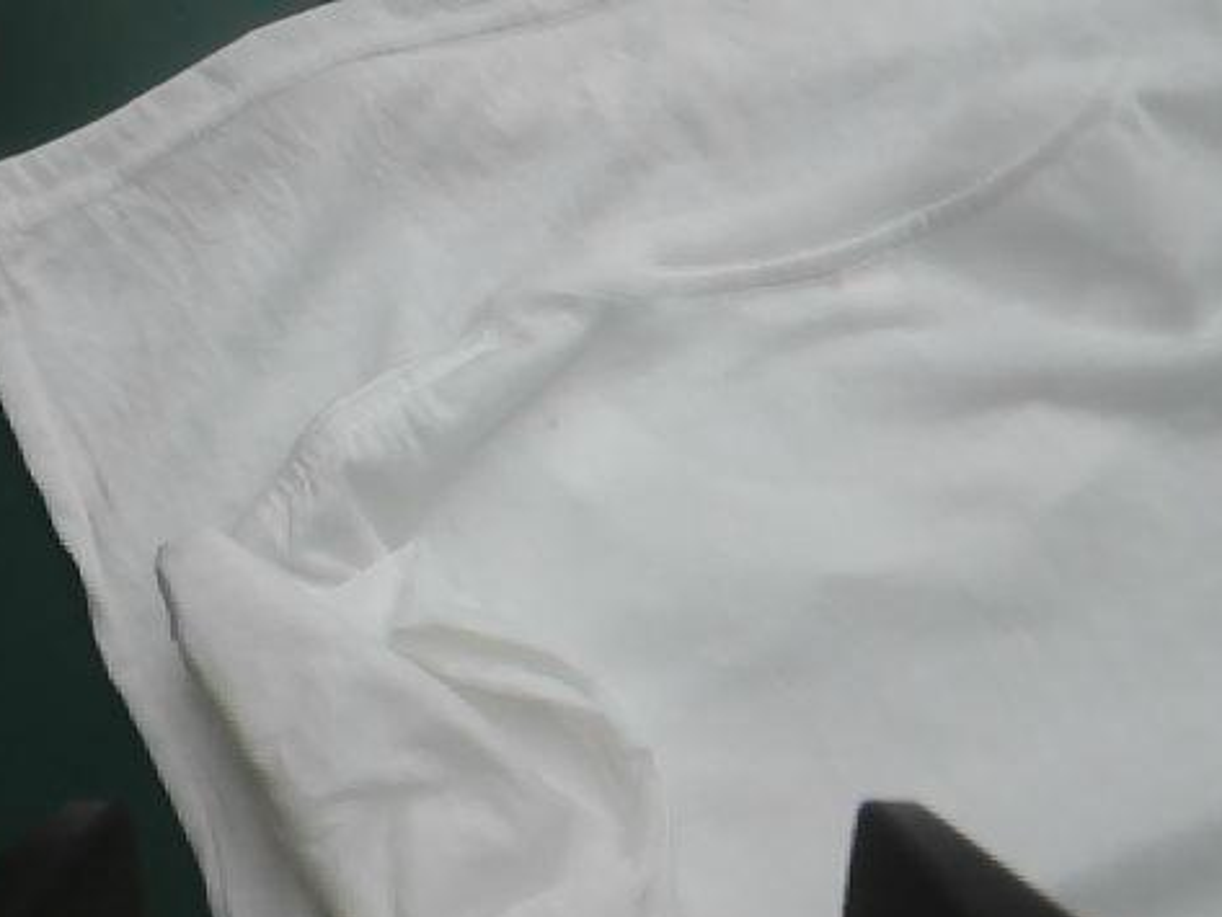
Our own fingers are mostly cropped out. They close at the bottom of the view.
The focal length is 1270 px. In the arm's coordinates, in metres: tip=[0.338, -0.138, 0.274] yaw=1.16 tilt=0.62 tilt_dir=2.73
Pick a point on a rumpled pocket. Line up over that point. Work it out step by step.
Rumpled pocket: pixel (453, 856)
Where the gripper would land: (503, 893)
Gap right in the picture ≈ -0.011 m
Gap up in the picture ≈ 0.007 m
Picture right, in the arm's axes = (cos(yaw), sin(yaw)) = (cos(1.16), sin(1.16)) = (0.399, 0.917)
Picture up, in the arm's axes = (-sin(yaw), cos(yaw)) = (-0.917, 0.399)
Move = gap right × picture right + gap up × picture up = -0.011 × (0.399, 0.917) + 0.007 × (-0.917, 0.399) = (-0.011, -0.007) m
Target = tip + move = (0.338, -0.138) + (-0.011, -0.007) = (0.327, -0.145) m
Distance to move = √((-0.011)² + (-0.007)²) = 0.013 m
Lined up before moving (within 0.02 m)? 0.013 < 0.02, so yes
